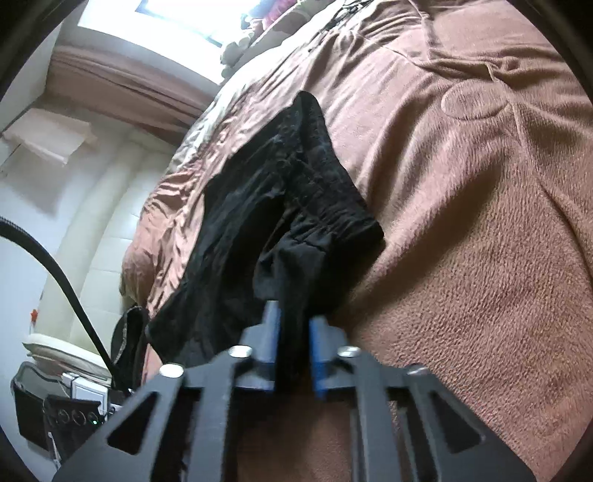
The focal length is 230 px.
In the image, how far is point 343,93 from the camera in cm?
25.3

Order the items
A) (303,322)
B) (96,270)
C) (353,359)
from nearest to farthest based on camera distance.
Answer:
(353,359) → (303,322) → (96,270)

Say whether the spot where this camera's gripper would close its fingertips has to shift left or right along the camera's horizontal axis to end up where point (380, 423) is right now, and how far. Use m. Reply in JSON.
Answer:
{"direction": "right", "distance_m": 0.022}

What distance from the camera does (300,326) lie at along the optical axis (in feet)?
0.380

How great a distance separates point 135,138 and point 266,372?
2.039 m

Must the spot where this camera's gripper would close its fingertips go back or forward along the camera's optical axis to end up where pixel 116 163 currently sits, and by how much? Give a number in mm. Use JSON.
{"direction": "forward", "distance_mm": 1069}

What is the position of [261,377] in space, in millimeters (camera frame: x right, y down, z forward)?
(-11, 44, 69)

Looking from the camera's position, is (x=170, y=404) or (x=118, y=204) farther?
(x=118, y=204)

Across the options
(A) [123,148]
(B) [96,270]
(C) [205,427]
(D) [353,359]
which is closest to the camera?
(C) [205,427]

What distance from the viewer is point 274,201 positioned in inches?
7.09

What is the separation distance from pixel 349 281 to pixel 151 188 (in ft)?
5.217

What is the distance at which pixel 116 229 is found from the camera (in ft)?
3.452

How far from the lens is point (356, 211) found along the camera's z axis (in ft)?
0.443

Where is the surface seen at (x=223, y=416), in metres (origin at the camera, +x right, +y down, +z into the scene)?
(-0.018, 0.044, 0.047)

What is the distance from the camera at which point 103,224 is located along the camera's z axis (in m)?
1.010

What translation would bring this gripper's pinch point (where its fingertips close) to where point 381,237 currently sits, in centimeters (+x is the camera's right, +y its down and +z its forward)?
(5.2, -4.4, 0.0)

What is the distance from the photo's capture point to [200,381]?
63 mm

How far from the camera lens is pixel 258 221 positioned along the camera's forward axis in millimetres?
182

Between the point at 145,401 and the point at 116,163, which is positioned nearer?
the point at 145,401

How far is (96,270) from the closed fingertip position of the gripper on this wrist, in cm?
131.7

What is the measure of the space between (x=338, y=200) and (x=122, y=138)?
200.0cm

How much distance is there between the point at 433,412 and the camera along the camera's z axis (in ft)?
0.148

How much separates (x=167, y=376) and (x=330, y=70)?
0.471 m

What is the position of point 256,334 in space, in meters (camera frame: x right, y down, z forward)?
(-0.015, 0.035, 0.090)

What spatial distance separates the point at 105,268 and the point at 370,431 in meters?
1.376

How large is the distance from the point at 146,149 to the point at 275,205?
1.818m
